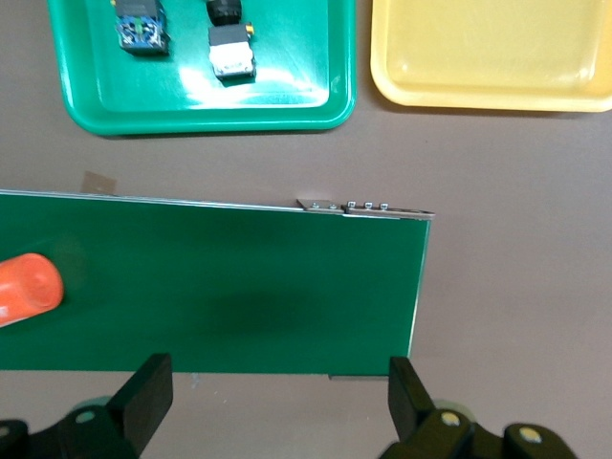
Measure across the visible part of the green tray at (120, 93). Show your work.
Physical size ≈ 25.1 cm
Edges: (58, 67), (354, 67)
Apparent size = 354 − 58 = 296 px
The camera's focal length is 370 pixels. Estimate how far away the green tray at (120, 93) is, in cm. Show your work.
Depth = focal length × physical size / apparent size = 370 × 25.1 / 296 = 31.4 cm
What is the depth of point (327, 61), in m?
0.346
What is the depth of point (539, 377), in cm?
44.8
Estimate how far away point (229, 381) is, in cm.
40.7
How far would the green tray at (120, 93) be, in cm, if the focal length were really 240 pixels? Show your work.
Depth = focal length × physical size / apparent size = 240 × 25.1 / 296 = 20.4 cm
